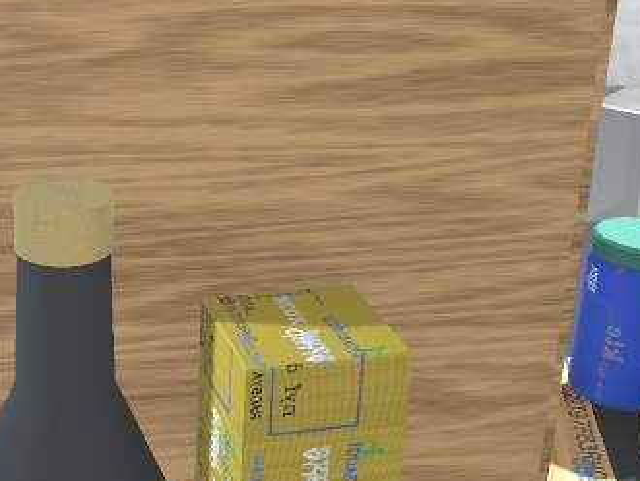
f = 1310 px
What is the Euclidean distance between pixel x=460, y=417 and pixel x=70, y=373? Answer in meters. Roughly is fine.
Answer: 0.31 m
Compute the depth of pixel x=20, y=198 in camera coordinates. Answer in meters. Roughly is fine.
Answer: 0.38 m
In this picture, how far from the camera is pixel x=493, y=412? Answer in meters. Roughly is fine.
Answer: 0.67 m
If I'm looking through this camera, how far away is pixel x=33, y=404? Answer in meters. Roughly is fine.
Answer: 0.40 m
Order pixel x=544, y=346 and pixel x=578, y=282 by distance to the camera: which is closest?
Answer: pixel x=544, y=346
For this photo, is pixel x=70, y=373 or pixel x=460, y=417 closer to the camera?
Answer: pixel x=70, y=373
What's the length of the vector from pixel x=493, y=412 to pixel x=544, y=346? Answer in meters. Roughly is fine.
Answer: 0.04 m
